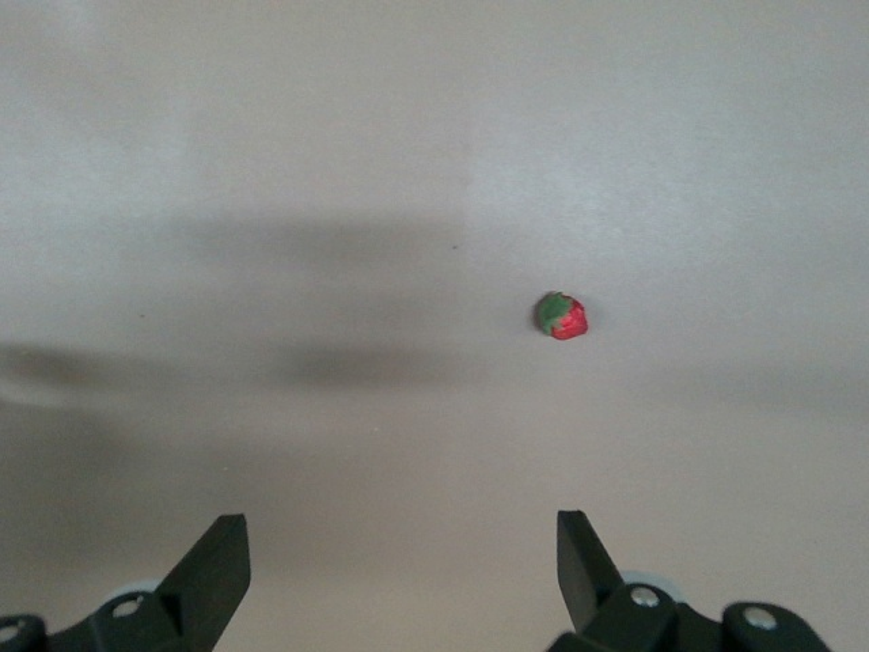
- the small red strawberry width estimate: 3.4 centimetres.
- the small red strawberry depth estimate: 35.7 centimetres.
